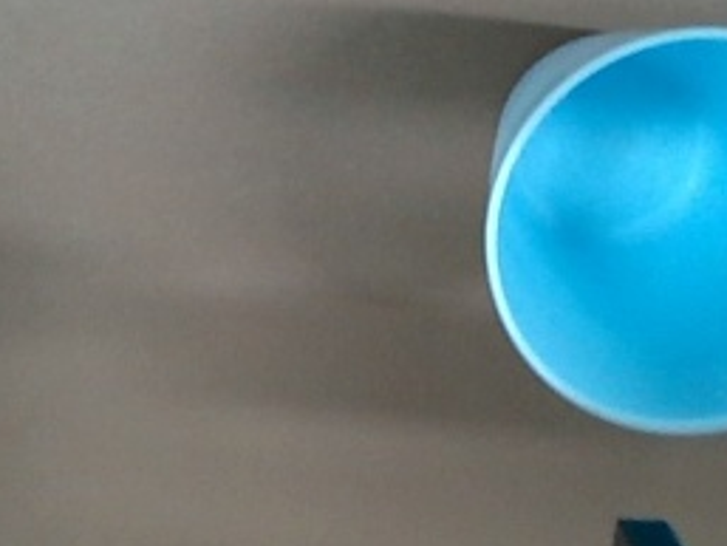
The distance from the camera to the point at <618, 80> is 27.2cm.
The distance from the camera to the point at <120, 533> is 31.9cm.
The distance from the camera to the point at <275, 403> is 30.5cm.
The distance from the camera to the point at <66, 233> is 29.1cm.
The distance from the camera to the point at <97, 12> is 27.3cm.
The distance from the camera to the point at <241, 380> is 30.3cm.
